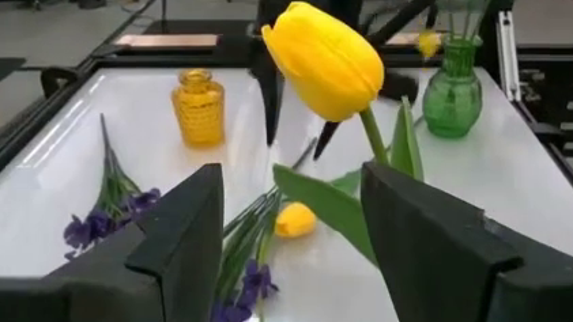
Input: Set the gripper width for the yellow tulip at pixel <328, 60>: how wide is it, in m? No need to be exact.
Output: 0.03 m
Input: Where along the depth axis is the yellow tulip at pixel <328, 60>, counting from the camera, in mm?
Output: 153 mm
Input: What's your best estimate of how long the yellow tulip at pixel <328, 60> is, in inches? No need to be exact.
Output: 2 in
